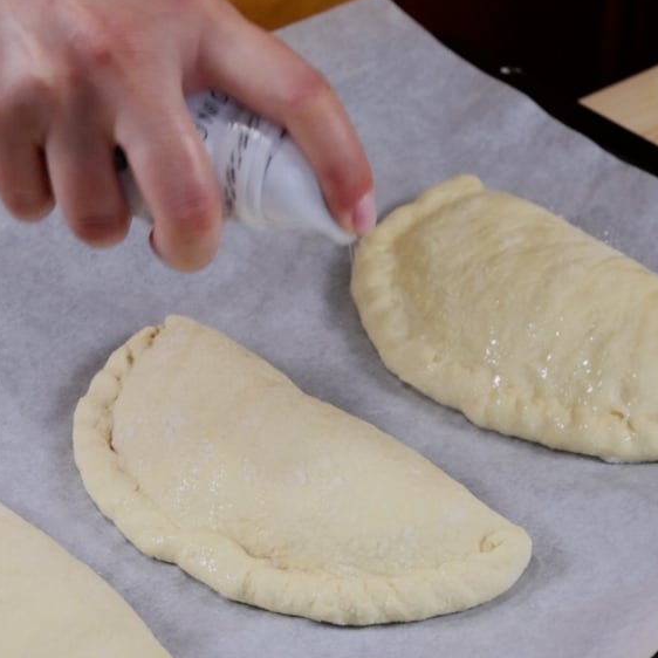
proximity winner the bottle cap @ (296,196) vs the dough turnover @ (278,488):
The bottle cap
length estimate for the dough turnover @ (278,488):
6.9 in
